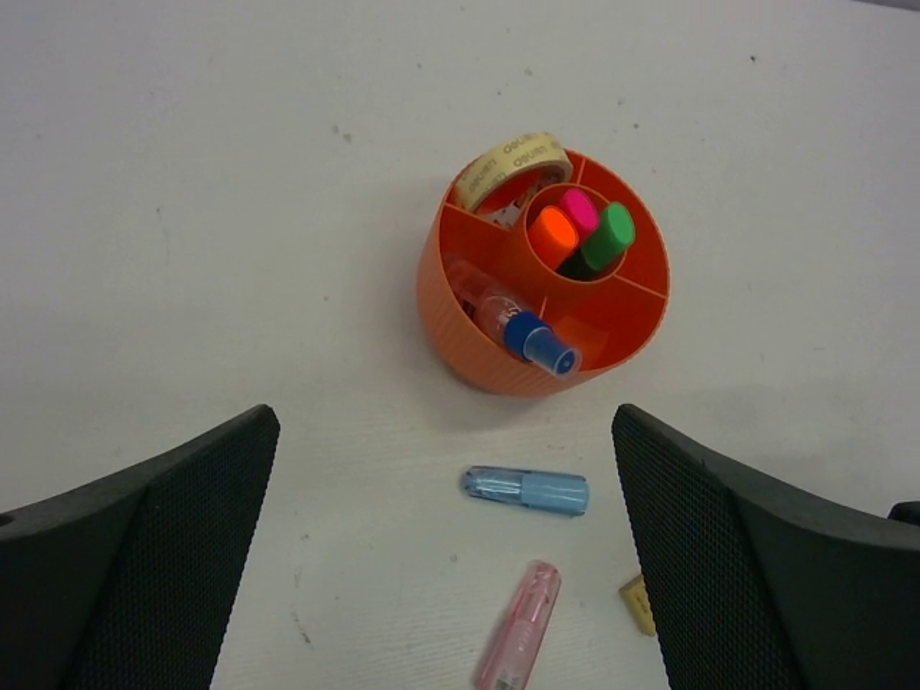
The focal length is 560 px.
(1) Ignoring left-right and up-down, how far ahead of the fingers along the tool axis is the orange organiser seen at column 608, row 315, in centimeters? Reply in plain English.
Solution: The approach depth from the fingertips to the orange organiser is about 17.9 cm.
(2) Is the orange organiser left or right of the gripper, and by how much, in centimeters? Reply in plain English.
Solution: Relative to the jaws, the side-to-side position of the orange organiser is 10.1 cm right.
